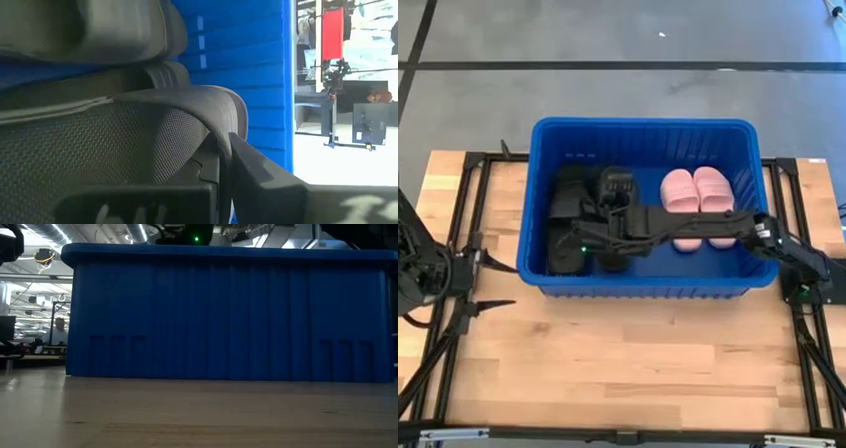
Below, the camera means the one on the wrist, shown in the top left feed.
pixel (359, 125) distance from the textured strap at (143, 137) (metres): 3.4
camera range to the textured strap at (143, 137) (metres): 0.1
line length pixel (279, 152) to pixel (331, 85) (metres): 3.1
